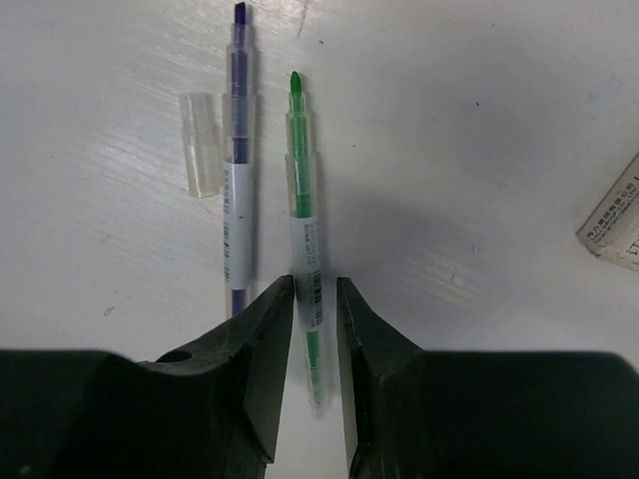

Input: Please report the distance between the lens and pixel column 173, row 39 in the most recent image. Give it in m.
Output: 0.117
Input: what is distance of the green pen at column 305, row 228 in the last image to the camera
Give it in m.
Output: 0.138
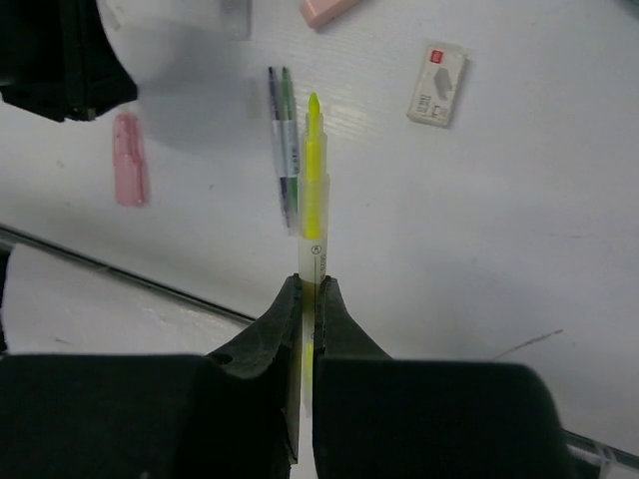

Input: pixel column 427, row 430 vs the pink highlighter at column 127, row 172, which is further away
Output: pink highlighter at column 127, row 172
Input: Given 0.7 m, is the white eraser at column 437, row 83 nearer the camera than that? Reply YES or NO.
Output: YES
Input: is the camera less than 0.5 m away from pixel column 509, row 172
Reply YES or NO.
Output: YES
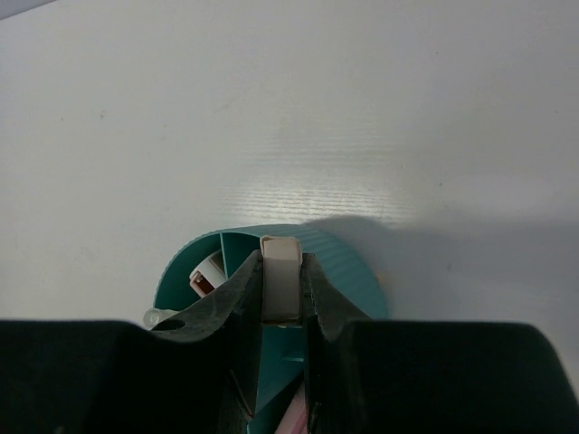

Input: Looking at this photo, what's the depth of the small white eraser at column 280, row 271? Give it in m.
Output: 0.127
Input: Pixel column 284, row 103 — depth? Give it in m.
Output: 0.293
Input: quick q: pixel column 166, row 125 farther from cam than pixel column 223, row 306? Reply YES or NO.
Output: YES
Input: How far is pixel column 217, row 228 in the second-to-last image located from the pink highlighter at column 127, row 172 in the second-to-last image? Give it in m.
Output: 0.099
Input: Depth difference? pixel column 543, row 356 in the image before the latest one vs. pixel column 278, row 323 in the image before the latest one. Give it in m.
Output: 0.237
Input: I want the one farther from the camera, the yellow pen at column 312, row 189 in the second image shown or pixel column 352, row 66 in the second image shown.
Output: pixel column 352, row 66 in the second image shown
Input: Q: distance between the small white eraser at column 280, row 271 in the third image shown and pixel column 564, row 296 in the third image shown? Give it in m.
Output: 0.187
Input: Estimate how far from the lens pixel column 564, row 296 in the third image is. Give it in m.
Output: 0.210
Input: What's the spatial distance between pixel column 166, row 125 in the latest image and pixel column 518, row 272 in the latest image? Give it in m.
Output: 0.330
